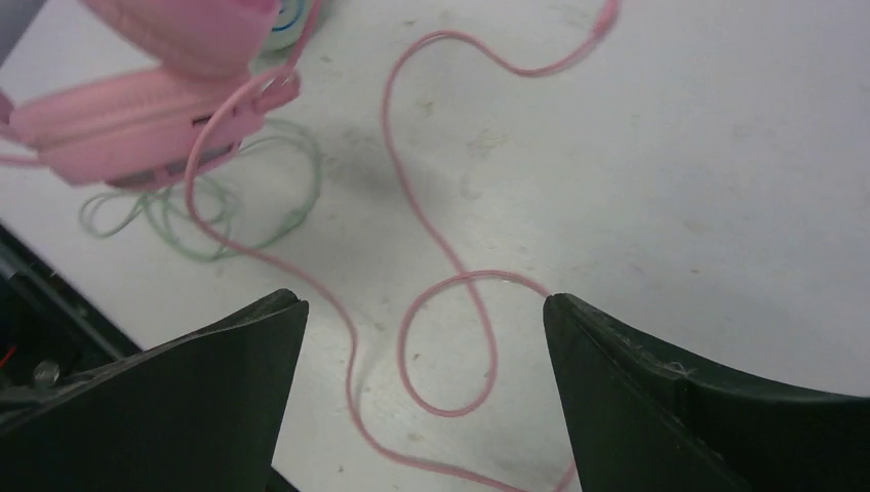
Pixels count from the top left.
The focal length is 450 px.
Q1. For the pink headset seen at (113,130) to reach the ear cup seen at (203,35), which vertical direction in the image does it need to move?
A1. up

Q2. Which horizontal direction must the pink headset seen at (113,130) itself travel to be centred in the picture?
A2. right

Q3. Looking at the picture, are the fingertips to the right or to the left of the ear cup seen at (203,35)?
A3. right

